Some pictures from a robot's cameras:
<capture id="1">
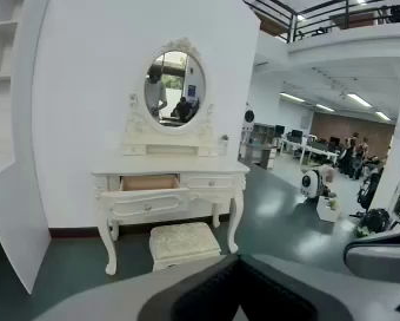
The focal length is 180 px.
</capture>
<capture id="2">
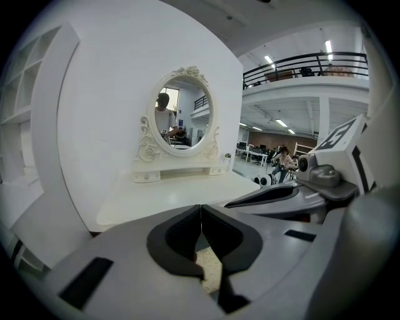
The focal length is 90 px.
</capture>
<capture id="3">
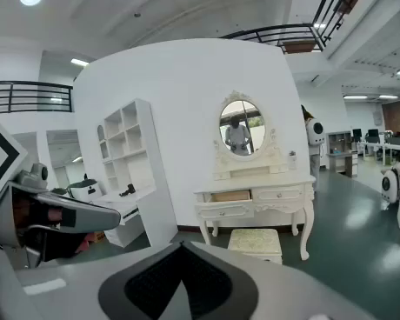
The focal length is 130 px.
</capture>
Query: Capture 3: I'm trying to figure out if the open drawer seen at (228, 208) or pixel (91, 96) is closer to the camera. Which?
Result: The open drawer seen at (228, 208)
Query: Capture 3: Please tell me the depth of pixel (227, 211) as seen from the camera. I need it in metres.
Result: About 0.81 m
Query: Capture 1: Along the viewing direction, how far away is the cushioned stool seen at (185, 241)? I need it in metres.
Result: About 0.93 m
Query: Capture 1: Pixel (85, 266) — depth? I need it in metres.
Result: About 1.11 m
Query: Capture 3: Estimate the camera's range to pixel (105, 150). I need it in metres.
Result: About 1.72 m
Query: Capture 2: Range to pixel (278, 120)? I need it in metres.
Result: About 3.38 m
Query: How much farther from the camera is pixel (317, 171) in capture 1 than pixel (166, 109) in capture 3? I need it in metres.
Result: 0.53 m
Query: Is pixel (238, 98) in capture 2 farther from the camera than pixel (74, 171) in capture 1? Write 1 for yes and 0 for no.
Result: 0
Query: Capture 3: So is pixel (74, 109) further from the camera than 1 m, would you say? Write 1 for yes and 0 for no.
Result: 1
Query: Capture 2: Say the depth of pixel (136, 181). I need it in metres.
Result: About 0.51 m
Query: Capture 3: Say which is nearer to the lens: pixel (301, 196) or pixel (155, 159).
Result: Pixel (301, 196)
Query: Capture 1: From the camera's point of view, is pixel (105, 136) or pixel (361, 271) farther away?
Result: Pixel (105, 136)
